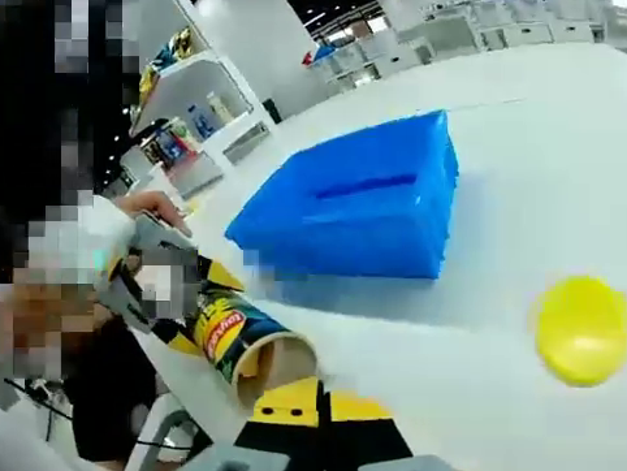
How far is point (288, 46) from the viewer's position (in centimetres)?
250.6

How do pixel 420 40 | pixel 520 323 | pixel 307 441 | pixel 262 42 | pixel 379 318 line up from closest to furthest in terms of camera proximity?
1. pixel 307 441
2. pixel 520 323
3. pixel 379 318
4. pixel 420 40
5. pixel 262 42

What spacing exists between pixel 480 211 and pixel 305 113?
1103mm

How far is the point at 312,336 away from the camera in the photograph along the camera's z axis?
0.221m

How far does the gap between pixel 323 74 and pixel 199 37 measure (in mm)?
1713

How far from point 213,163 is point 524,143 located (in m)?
1.035

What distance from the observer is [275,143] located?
954mm

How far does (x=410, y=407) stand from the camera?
0.133 m

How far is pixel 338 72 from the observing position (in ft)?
7.522

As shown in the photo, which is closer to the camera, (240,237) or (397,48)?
(240,237)

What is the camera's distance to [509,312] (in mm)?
137

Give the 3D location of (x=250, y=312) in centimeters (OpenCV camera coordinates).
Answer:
(-4.7, 5.7, 19.5)

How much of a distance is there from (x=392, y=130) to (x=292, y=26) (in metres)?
3.331

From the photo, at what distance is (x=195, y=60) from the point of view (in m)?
0.919

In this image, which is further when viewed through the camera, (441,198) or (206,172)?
(206,172)

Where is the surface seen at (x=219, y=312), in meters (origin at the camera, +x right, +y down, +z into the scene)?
(-0.075, 0.060, 0.201)

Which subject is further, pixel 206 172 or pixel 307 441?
pixel 206 172

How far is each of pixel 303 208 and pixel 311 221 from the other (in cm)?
18.3

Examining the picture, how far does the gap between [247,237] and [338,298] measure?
0.110 metres

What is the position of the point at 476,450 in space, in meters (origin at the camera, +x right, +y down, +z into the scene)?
(0.084, 0.112, 0.090)

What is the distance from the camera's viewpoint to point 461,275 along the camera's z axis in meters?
0.181

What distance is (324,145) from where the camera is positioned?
1.121 feet

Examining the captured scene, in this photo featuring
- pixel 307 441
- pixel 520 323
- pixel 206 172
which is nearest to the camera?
pixel 307 441
